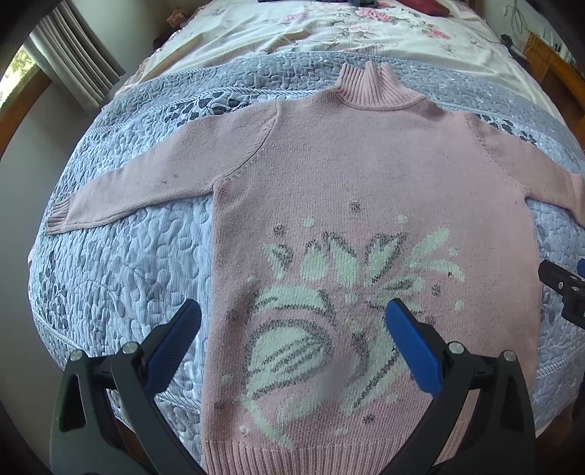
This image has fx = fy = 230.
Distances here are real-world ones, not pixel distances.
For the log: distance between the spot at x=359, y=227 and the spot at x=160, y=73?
about 0.707 m

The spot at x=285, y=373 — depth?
about 0.176 m

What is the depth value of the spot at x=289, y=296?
about 0.203 m

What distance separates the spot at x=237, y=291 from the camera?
about 0.205 m

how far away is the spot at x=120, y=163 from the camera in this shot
about 0.325 m

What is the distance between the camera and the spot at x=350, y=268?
about 0.206 m

